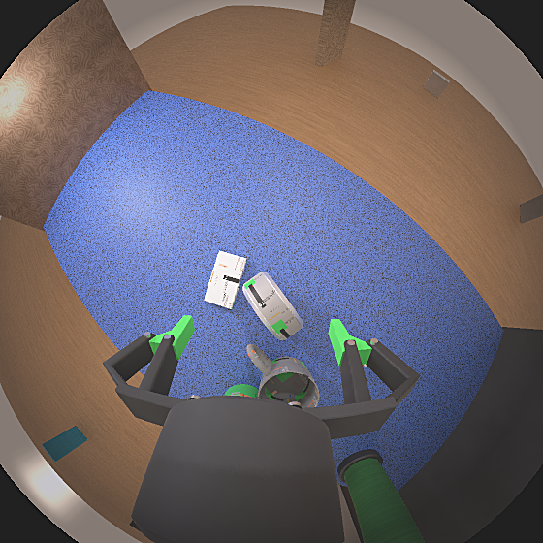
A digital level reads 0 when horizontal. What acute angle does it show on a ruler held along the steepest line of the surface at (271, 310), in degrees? 2
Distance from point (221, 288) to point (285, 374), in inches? 6.2
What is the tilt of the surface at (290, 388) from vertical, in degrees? 90
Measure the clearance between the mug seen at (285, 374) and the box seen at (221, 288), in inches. 2.2
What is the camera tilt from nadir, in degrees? 7
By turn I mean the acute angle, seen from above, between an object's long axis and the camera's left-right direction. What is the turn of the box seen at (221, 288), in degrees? 73
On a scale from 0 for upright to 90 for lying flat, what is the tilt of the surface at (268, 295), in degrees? 71
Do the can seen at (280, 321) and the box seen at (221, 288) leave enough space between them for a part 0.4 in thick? Yes
